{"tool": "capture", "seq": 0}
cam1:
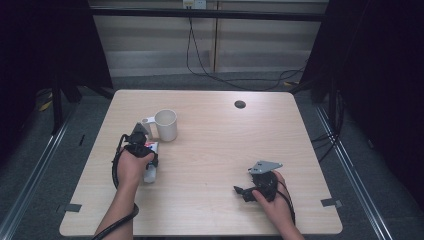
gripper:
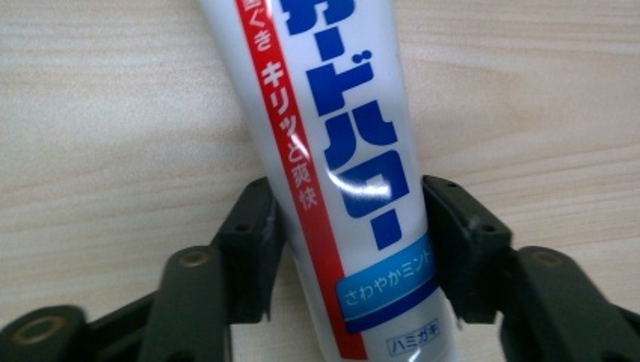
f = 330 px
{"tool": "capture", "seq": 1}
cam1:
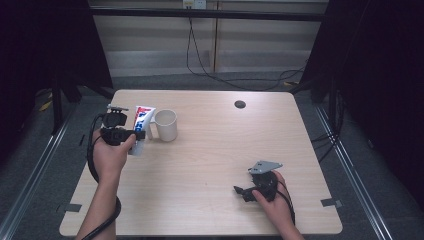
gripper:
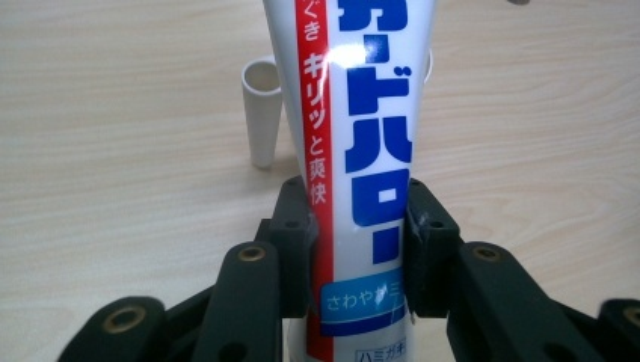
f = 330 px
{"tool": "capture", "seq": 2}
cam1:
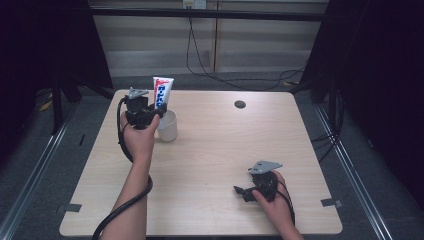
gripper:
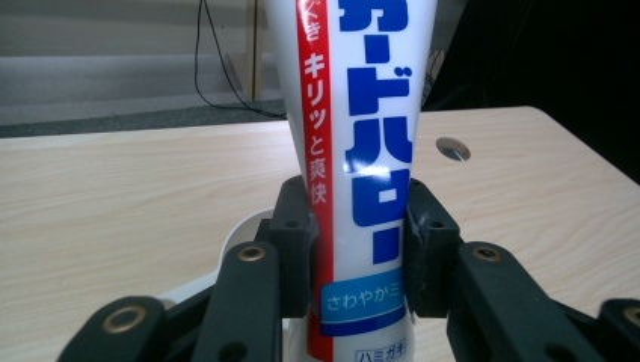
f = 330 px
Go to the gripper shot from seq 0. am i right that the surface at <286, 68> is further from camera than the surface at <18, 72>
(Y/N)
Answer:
N
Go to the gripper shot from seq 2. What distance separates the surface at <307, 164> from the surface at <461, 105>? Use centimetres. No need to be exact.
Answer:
156 centimetres
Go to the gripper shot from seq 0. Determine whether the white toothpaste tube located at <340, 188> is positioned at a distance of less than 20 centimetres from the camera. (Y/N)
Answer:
Y
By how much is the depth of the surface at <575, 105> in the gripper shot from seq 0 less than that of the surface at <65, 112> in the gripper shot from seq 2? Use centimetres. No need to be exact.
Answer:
118 centimetres
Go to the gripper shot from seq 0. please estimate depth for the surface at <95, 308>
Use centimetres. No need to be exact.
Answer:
11 centimetres
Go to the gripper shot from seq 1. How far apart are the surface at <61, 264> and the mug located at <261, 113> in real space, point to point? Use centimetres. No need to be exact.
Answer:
16 centimetres
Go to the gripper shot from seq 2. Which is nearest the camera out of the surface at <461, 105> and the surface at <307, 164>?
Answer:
The surface at <307, 164>
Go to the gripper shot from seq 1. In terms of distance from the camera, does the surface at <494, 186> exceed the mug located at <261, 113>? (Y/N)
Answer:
Y
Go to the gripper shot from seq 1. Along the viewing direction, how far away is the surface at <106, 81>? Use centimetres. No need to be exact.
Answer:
26 centimetres
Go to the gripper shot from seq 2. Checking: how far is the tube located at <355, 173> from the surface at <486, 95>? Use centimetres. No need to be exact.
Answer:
151 centimetres
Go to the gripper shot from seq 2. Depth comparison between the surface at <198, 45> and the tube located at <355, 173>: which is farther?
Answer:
The surface at <198, 45>
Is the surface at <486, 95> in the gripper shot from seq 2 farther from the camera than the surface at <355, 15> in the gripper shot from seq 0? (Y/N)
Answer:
Y
